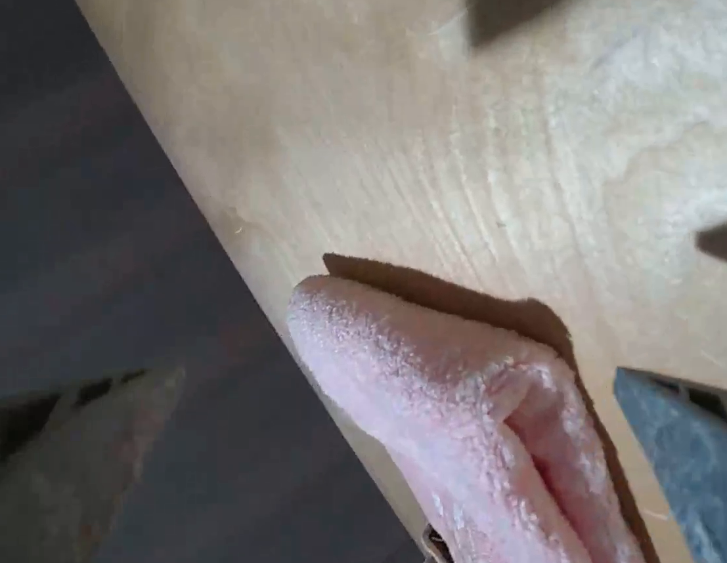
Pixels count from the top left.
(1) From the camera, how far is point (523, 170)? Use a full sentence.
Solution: From where the picture was taken, point (523, 170) is about 16.2 centimeters away.
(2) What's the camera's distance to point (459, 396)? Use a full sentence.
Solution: In camera coordinates, point (459, 396) has a depth of 19.6 centimeters.
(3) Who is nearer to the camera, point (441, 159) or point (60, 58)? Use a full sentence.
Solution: Between point (441, 159) and point (60, 58), the one that comes first in depth is point (441, 159).
